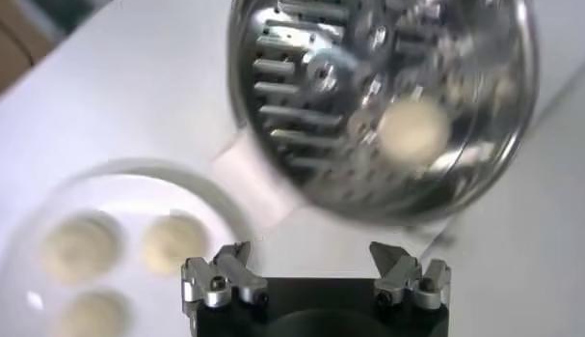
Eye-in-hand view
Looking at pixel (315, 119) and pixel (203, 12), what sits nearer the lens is pixel (315, 119).
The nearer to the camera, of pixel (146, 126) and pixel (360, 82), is pixel (360, 82).
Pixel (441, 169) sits 34.2 centimetres from the camera.
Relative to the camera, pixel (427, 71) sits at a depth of 36.0 centimetres.
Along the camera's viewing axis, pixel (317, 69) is 33.6 centimetres out.
